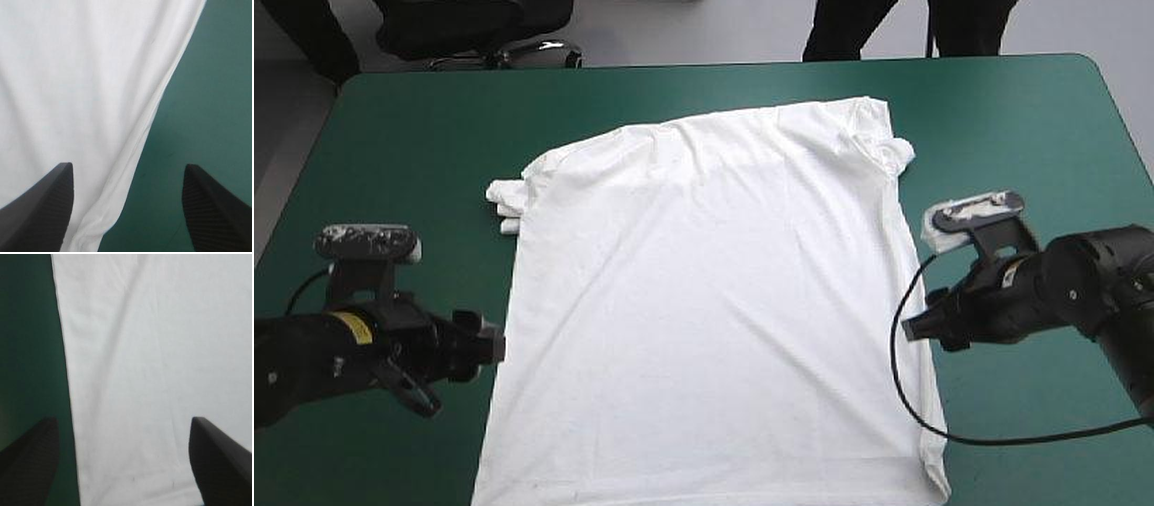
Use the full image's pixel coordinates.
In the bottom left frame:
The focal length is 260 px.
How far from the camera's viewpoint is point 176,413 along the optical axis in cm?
32.3

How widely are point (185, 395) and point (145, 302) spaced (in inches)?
5.06

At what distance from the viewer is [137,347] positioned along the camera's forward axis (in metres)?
0.328

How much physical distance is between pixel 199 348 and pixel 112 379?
122mm

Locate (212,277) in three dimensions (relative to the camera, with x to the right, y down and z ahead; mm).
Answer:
(117, -141, 351)

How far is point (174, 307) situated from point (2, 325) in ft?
0.708

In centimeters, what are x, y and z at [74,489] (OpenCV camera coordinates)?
(-5.7, 12.1, 29.7)

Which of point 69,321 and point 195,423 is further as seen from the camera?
point 69,321

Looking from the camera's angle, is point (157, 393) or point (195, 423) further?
point (157, 393)

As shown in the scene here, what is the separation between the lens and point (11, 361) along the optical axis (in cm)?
30.5

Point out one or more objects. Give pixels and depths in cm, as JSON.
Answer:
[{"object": "T-shirt", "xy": [178, 370], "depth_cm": 33.2}]

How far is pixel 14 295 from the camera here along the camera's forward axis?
12.35 inches

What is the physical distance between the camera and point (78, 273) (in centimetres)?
32.5

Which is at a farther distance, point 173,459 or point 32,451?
point 173,459

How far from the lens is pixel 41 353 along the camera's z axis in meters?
0.309

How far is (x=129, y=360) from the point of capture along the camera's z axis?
325 mm

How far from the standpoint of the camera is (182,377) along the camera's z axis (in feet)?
1.087

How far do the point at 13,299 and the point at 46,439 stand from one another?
0.265m
